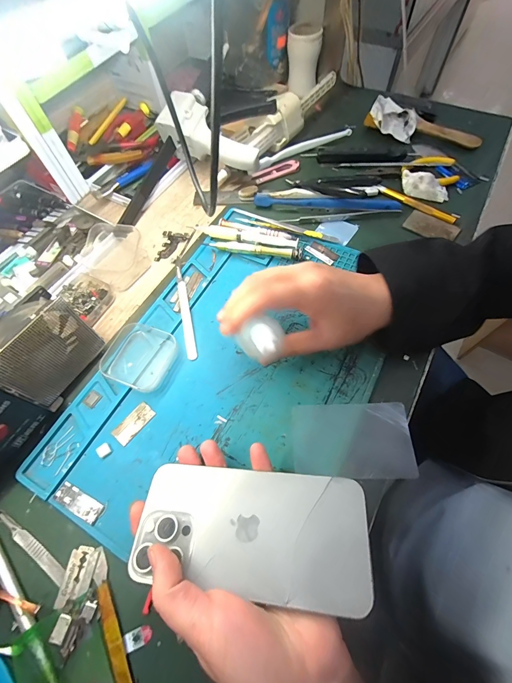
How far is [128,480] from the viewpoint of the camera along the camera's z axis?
263mm

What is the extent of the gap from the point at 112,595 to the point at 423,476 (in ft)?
1.205

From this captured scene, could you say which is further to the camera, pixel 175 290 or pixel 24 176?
pixel 24 176

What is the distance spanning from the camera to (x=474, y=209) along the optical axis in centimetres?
45.1

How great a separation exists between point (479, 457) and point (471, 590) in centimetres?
12.8

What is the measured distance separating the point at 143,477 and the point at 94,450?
0.173ft

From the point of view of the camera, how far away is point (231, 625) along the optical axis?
164mm

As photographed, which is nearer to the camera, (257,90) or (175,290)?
(175,290)

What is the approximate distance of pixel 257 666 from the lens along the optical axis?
6.10 inches

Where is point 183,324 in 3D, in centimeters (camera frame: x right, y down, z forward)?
(-7.7, -1.9, 32.8)

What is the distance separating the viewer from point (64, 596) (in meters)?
0.227

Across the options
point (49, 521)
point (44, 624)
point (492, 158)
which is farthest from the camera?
point (492, 158)

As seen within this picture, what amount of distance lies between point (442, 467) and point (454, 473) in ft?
0.106

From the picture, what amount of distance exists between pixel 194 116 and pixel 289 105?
0.451ft

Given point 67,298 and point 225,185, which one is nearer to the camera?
point 67,298

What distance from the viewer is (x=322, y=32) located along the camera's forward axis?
47.2 centimetres

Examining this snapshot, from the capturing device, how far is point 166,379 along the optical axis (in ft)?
0.995

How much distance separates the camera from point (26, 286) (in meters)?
0.366

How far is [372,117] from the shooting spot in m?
0.455

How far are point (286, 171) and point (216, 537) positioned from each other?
444mm

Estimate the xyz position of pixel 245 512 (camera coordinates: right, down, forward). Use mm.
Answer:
(-8, 120, 215)

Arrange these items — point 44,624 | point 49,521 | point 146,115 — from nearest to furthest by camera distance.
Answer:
point 44,624
point 49,521
point 146,115

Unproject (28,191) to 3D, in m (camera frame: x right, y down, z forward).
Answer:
(-0.322, -0.212, 0.432)
